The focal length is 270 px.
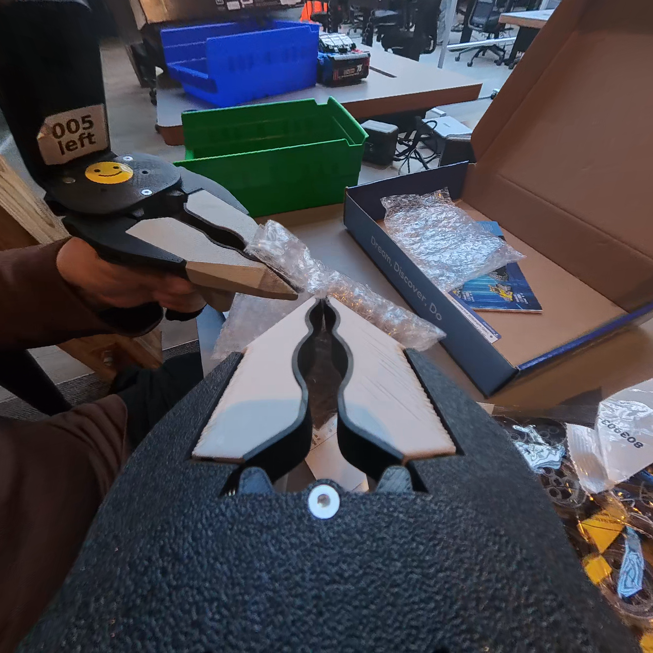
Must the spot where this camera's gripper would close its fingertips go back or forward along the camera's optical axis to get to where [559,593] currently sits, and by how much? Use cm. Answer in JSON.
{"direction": "back", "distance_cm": 11.1}

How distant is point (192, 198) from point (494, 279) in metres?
0.353

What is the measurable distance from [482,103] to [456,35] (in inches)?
97.60

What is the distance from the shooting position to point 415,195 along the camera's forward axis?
1.373 feet

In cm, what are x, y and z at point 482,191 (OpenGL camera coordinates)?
(25.2, 21.8, -44.4)

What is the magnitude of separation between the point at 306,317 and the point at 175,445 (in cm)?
6.5

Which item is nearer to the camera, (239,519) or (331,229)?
(239,519)

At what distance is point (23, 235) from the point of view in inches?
24.19

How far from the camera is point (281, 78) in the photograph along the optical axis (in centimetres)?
62.6

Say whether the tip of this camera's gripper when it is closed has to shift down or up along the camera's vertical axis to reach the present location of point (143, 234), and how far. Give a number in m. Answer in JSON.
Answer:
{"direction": "up", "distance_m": 0.038}

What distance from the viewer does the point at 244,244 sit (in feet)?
0.556

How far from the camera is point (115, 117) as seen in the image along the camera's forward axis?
309.6 cm

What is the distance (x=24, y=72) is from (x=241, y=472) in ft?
0.644

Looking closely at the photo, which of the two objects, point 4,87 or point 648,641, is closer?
point 4,87

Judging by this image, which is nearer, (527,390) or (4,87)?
(4,87)

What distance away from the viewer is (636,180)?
0.303 m

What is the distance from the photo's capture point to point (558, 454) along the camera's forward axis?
0.197 metres

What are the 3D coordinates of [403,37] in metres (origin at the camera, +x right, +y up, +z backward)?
(0.773, 2.912, -2.761)

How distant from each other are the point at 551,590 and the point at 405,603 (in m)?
0.023

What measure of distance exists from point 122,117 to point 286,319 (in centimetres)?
442.4

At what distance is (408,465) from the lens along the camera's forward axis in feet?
0.205

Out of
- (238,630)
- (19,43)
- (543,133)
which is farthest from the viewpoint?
(543,133)

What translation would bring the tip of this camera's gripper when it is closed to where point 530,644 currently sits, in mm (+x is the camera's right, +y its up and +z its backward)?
(28, -57, 116)

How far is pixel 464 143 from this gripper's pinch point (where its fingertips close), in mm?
516

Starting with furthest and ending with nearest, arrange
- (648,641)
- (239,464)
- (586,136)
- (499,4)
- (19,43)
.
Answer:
(499,4) > (586,136) > (648,641) > (19,43) > (239,464)

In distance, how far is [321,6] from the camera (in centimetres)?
358.5

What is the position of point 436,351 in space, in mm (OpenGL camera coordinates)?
(121, -27, -300)
